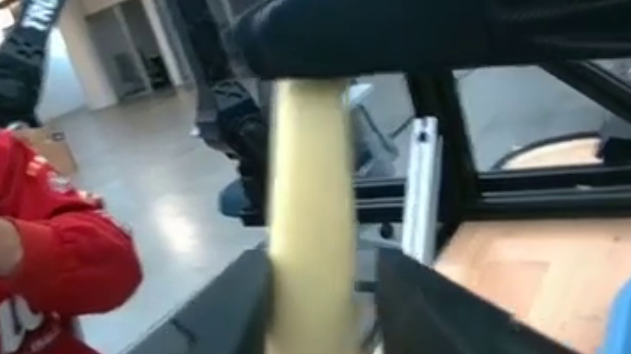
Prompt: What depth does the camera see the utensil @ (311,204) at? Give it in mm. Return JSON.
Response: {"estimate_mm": 105}

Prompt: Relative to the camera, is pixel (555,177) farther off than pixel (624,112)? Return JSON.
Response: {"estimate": true}

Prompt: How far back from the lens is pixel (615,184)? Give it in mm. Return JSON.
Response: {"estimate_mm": 522}

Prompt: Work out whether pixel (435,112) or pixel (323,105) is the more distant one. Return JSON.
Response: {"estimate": "pixel (435,112)"}

